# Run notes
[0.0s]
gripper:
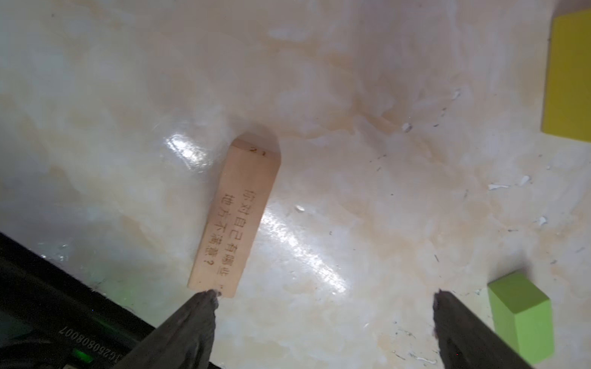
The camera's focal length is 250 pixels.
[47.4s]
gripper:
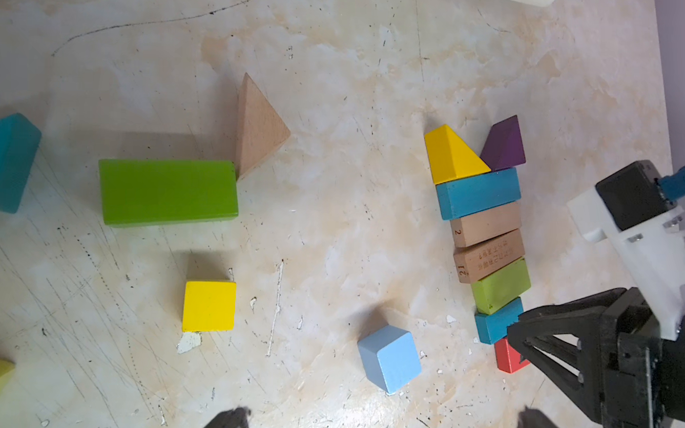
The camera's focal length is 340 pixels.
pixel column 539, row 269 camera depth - 0.338 metres
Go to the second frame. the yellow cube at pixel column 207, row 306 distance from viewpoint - 0.188 metres
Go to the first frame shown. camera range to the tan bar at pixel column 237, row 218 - 0.127 metres
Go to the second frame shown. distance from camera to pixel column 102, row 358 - 0.189 metres
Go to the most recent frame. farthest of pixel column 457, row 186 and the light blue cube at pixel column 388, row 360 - pixel column 457, row 186
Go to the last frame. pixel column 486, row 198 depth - 0.296 metres
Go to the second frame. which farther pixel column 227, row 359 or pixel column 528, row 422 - pixel column 227, row 359
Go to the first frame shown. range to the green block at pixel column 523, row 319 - 0.147 metres
